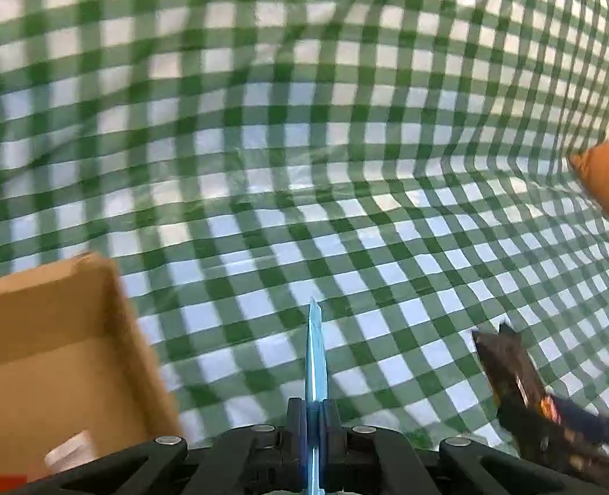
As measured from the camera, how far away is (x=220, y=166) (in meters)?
0.539

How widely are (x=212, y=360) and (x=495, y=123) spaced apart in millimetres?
616

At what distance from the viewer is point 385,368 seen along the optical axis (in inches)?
17.51

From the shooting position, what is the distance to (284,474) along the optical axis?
90mm

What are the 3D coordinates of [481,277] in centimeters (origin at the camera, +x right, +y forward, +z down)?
(24.8, 57.3, 3.7)

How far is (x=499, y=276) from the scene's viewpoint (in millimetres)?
585

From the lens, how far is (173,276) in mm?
454

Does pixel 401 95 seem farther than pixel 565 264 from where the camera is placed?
No

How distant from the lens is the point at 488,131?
0.701 metres

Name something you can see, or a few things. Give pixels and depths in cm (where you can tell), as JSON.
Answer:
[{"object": "thin light-blue snack packet", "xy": [316, 356]}, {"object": "open brown cardboard box", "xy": [34, 333], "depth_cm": 31.1}]

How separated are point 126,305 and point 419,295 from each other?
359 millimetres

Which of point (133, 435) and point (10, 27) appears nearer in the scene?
point (133, 435)

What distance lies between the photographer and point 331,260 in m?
0.523

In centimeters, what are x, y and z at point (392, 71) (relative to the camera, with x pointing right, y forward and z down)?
(12.1, 56.8, -25.1)

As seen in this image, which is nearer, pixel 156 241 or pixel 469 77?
pixel 156 241

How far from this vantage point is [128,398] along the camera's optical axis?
32.7cm

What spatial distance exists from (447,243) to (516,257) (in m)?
0.132

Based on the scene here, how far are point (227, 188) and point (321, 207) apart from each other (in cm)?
12.7
